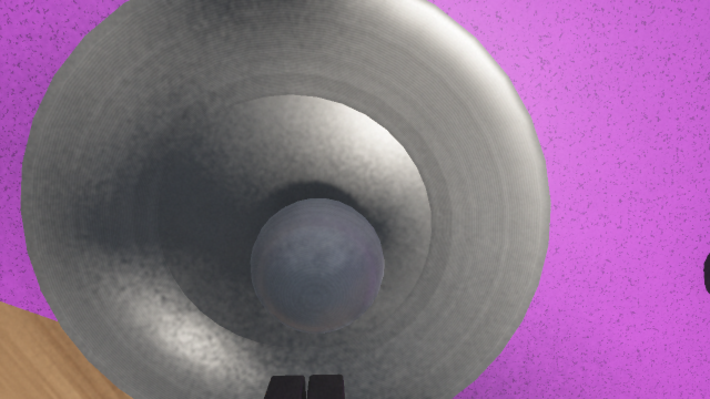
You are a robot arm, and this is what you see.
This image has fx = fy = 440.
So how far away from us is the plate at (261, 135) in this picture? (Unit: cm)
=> I'd say 15.1 cm.
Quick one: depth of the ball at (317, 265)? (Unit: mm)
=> Somewhere near 122 mm.
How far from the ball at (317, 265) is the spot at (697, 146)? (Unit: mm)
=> Roughly 146 mm in a straight line.
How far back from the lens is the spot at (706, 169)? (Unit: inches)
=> Estimated at 6.5 in.
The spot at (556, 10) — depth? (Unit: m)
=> Depth: 0.145 m.
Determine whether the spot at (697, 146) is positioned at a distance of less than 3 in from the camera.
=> nope
